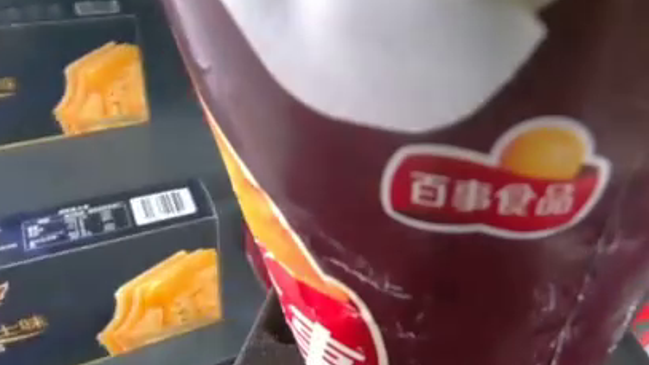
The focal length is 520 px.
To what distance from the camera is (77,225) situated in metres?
0.280

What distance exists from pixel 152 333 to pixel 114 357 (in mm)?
27

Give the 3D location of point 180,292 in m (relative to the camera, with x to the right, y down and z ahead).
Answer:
(-0.088, 0.069, 0.334)

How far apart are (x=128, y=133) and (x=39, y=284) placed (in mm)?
240

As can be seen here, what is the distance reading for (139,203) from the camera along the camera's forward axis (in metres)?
0.291

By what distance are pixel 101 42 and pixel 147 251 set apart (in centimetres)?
22.1

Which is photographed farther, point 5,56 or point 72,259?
point 5,56

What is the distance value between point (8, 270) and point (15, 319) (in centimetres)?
4.0

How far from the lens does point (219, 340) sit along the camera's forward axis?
1.182 feet

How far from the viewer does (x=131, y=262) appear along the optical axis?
0.297m

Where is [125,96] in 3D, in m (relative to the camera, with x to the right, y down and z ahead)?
(-0.172, -0.074, 0.483)

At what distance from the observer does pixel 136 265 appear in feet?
0.985

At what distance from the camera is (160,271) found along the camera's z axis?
1.024 ft

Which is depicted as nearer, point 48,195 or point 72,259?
point 72,259

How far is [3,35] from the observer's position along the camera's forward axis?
401 millimetres

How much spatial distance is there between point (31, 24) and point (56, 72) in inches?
1.62

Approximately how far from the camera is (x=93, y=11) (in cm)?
43.0

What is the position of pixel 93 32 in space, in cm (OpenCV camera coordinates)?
(-17.7, -11.5, 43.2)

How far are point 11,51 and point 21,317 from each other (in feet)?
0.709

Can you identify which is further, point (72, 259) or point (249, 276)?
point (249, 276)

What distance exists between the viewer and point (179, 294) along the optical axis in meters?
0.334
